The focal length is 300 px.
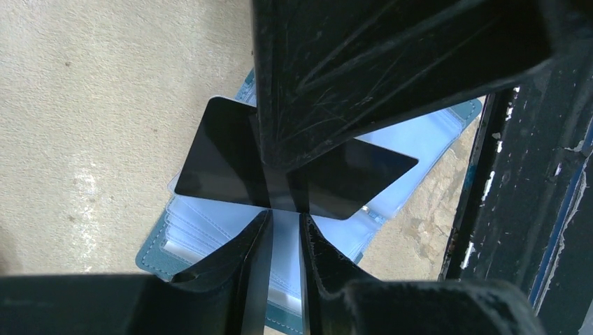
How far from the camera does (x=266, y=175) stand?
0.456ft

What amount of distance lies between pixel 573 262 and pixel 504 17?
21.8 centimetres

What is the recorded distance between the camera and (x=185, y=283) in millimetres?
64

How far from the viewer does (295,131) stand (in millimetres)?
86

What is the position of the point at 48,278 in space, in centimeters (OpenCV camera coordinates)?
(-2.8, 1.2, 3.3)

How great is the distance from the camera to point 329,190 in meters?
0.14

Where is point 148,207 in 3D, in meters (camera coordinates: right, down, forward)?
(-0.073, 0.018, 0.143)

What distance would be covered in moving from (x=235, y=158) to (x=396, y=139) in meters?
0.08

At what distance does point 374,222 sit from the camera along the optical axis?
0.17 metres

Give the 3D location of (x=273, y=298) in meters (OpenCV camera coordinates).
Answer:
(-0.016, 0.071, 0.165)

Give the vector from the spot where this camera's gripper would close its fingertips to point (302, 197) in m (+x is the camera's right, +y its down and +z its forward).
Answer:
(0.009, -0.011, -0.003)

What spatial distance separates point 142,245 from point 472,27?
0.512 feet

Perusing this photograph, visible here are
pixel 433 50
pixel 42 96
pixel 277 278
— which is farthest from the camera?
pixel 277 278

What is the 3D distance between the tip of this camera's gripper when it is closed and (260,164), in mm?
31

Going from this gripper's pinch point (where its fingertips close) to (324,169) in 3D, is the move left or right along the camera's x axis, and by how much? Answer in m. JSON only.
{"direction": "right", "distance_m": 0.019}

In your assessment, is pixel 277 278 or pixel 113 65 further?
pixel 277 278

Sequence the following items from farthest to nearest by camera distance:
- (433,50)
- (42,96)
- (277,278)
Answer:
(277,278) → (42,96) → (433,50)

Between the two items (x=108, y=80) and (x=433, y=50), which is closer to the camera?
(x=433, y=50)

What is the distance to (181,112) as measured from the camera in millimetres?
137

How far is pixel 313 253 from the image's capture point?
0.09m

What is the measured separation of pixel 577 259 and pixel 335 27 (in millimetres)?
242

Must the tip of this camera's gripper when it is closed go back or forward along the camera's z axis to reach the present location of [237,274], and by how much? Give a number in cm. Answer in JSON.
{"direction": "back", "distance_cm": 7.3}

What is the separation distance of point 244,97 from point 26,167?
99mm

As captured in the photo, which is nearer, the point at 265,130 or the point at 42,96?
the point at 265,130

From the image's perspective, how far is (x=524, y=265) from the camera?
7.67 inches

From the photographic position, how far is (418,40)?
0.07 m
